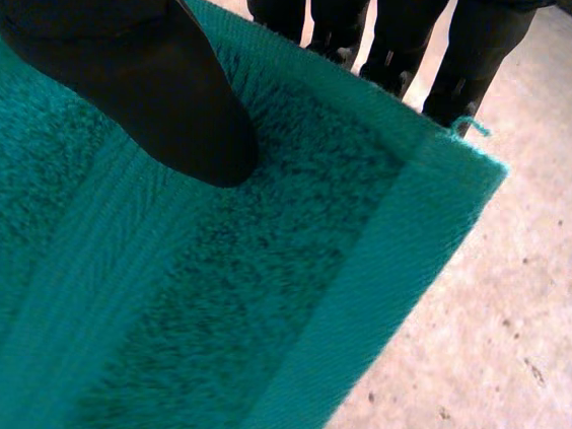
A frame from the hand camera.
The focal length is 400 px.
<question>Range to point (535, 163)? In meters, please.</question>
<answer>approximately 0.812 m</answer>
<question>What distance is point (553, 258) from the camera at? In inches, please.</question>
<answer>approximately 28.1 in</answer>
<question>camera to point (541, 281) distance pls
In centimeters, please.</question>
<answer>approximately 68.7 cm</answer>
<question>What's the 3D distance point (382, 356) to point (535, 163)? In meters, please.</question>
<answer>approximately 0.538 m</answer>
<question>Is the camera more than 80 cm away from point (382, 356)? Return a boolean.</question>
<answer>false</answer>
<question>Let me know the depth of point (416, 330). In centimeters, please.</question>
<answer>approximately 60.4 cm</answer>
